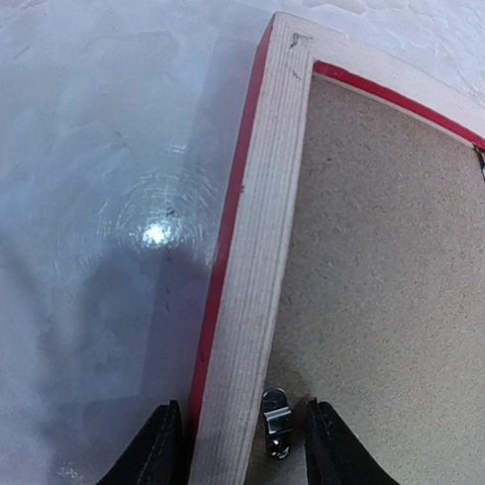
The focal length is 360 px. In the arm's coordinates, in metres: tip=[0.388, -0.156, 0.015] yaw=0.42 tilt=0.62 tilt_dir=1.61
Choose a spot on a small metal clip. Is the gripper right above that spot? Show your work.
Small metal clip: at (276, 413)
Spot straight below the gripper: (242, 419)
Offset right in the picture ≈ 0.010 m
Offset up in the picture ≈ 0.000 m
Picture right, in the arm's axes = (cos(yaw), sin(yaw)) = (cos(0.42), sin(0.42)) = (0.913, 0.408)
Picture up, in the arm's axes = (-sin(yaw), cos(yaw)) = (-0.408, 0.913)
Move = offset right * picture right + offset up * picture up = 0.010 * (0.913, 0.408) + 0.000 * (-0.408, 0.913) = (0.009, 0.004) m
New position = tip + move = (0.388, -0.156) + (0.009, 0.004) = (0.397, -0.152) m
Distance to move = sqrt(0.009^2 + 0.004^2) = 0.010 m
Lined up (within 0.02 m)? 0.010 < 0.02, so yes
